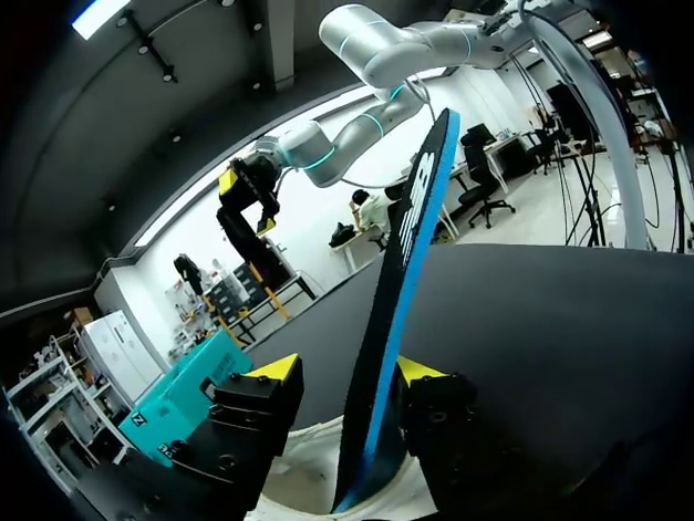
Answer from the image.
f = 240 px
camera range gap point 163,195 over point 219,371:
1.95 m
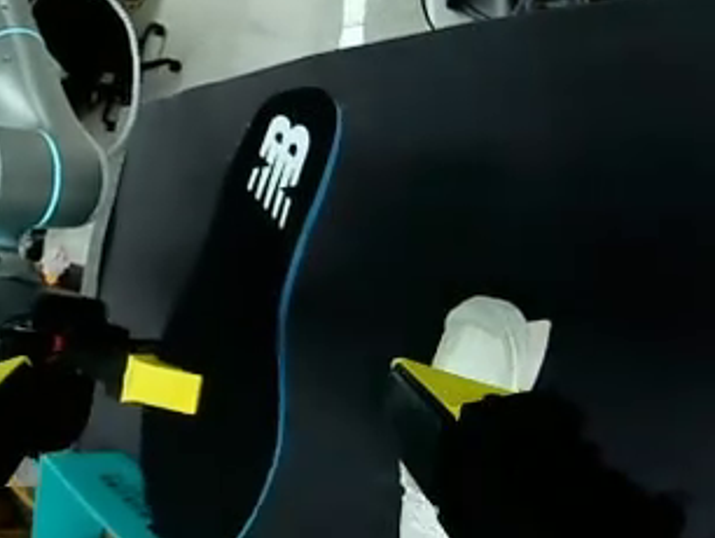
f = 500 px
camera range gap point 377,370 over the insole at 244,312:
0.32 m
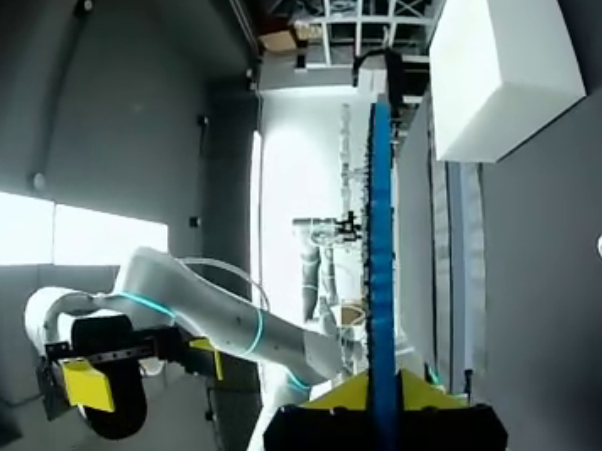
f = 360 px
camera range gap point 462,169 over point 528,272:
0.42 m
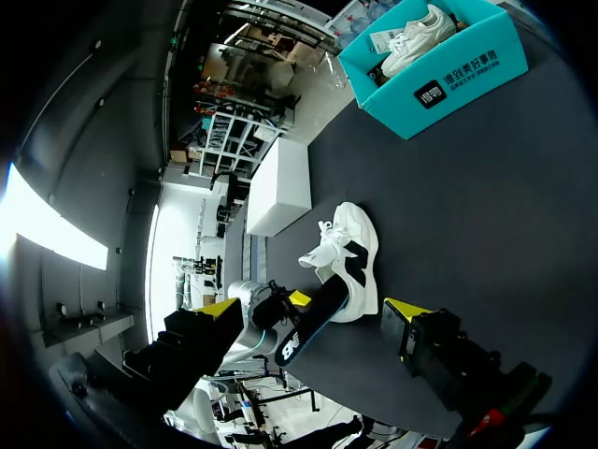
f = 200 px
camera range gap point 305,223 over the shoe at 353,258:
0.32 m
